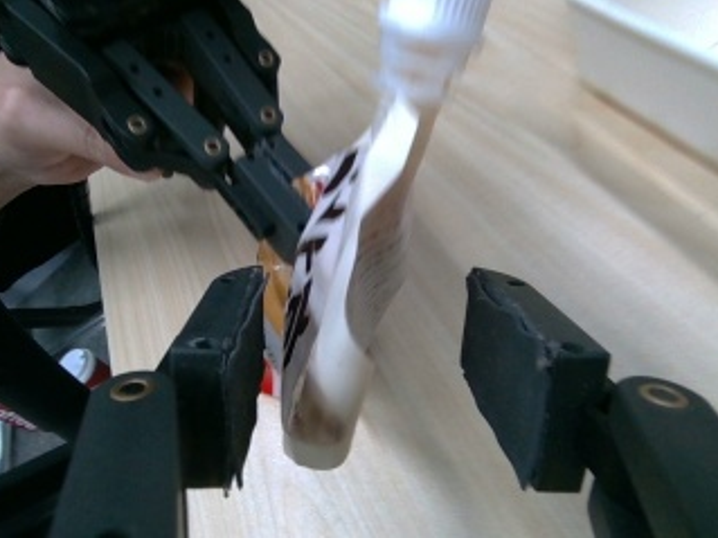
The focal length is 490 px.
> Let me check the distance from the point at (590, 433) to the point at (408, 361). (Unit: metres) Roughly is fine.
Approximately 0.11 metres
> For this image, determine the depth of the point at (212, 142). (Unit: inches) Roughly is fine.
Approximately 6 inches
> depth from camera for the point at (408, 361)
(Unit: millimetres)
Approximately 185 millimetres
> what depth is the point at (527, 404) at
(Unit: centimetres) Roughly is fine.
Approximately 8 centimetres
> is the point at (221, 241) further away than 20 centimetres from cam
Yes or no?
Yes
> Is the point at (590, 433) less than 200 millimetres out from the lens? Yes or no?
Yes
